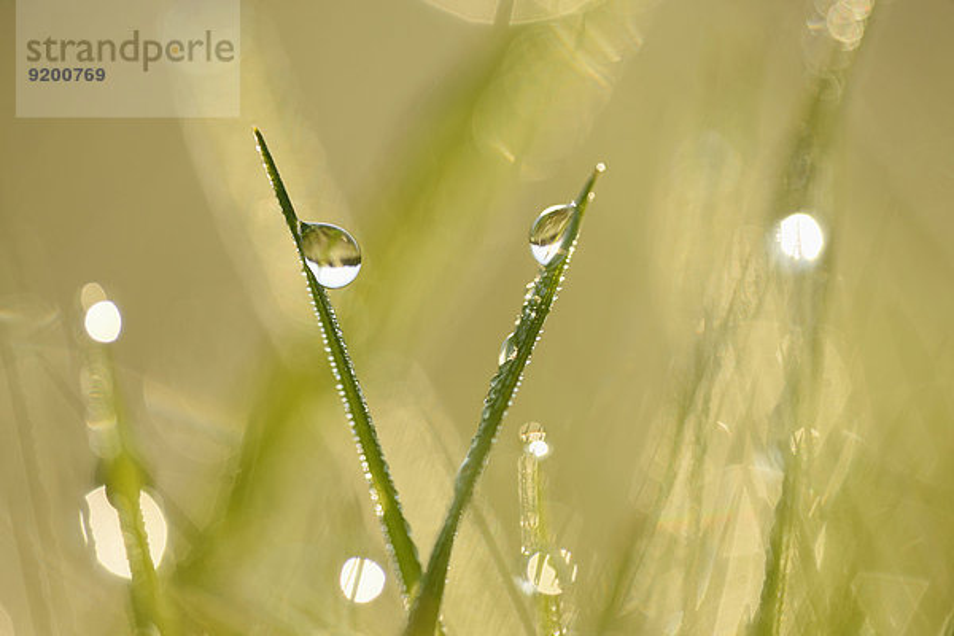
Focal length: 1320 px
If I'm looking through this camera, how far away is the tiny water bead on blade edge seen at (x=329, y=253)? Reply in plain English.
Roughly 59 millimetres.

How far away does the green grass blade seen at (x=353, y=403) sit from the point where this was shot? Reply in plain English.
44 millimetres from the camera.

